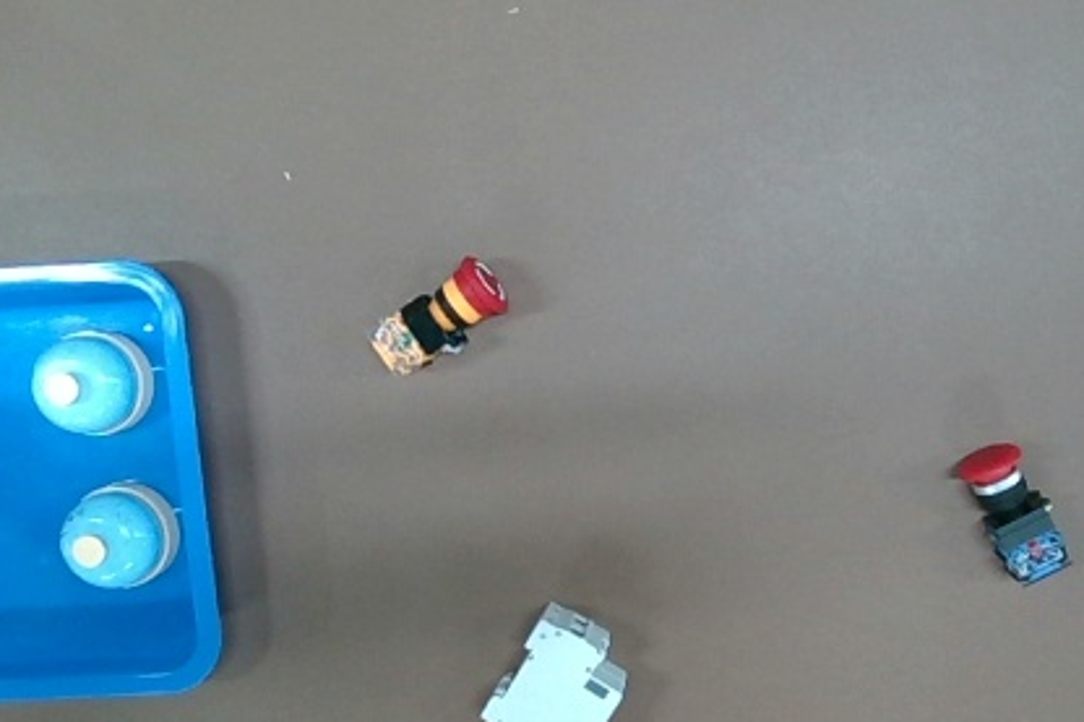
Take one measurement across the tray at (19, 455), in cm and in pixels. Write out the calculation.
True size ~ 26.2 cm
Edges: (9, 270), (33, 699)
Size in the image = sqrt((33 - 9)**2 + (699 - 270)**2) = 430 px
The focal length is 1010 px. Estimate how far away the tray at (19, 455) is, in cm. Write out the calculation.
Distance from the camera = focal length * true size / size in the image = 1010 * 26.2 / 430 = 61.5 cm
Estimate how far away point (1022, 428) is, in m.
0.599
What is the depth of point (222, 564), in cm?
63.2
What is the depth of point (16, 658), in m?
0.635
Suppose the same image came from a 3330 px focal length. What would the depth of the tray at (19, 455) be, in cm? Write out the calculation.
Distance from the camera = focal length * true size / size in the image = 3330 * 26.2 / 430 = 202.9 cm
